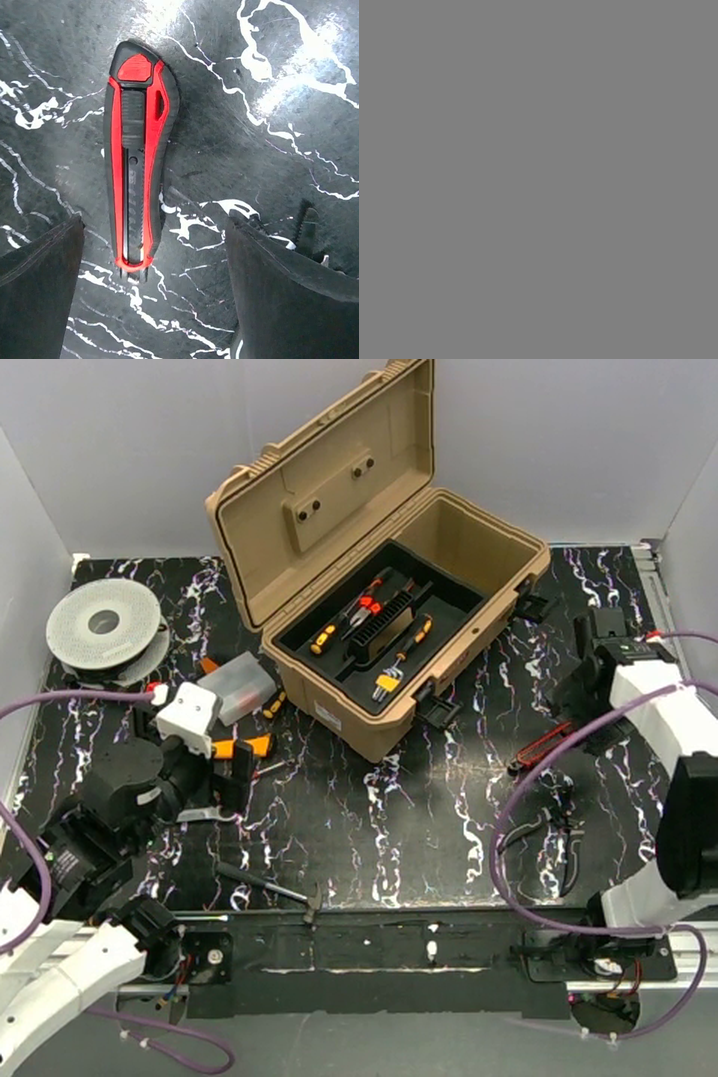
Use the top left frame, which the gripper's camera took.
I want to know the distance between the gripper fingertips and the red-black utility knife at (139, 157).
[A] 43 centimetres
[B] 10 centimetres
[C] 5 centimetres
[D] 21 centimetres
C
